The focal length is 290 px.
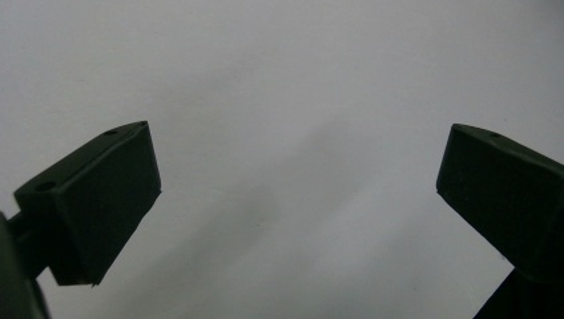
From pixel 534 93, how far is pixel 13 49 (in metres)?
0.339

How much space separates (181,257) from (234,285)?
29 millimetres

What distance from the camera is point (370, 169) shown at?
16.6 cm

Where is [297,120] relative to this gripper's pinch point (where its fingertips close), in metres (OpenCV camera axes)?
(0.004, -0.019, 0.065)

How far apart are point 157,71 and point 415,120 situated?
0.164 m

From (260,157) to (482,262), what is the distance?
132 millimetres

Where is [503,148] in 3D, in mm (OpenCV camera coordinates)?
(54, -3, 69)

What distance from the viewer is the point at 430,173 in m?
0.170

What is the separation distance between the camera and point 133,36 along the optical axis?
0.600ft

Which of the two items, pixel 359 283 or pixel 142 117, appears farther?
pixel 142 117

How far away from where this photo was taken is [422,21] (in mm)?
218

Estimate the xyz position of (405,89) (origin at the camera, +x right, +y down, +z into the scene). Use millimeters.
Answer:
(82, -47, 191)

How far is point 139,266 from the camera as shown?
0.134 m

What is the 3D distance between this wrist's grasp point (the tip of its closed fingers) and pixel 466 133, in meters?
0.054

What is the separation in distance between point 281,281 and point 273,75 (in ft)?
0.398

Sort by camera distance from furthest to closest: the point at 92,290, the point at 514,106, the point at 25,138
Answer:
the point at 514,106 > the point at 25,138 > the point at 92,290

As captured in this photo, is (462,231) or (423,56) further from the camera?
(423,56)

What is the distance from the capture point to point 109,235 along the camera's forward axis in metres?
0.070

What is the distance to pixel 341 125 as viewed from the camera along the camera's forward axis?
0.575 ft

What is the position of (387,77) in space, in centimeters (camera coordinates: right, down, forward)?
(7.1, -5.5, 19.4)

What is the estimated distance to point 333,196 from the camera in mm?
158

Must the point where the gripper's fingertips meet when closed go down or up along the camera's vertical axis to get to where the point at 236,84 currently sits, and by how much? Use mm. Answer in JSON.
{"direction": "up", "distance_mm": 42}

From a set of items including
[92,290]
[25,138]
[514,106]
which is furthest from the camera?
[514,106]

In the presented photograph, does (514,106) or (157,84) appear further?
(514,106)

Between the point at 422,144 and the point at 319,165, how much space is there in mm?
67

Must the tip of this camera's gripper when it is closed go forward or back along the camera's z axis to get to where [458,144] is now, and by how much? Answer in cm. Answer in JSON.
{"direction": "back", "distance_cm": 2.5}

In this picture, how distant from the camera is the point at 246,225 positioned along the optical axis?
0.147 metres
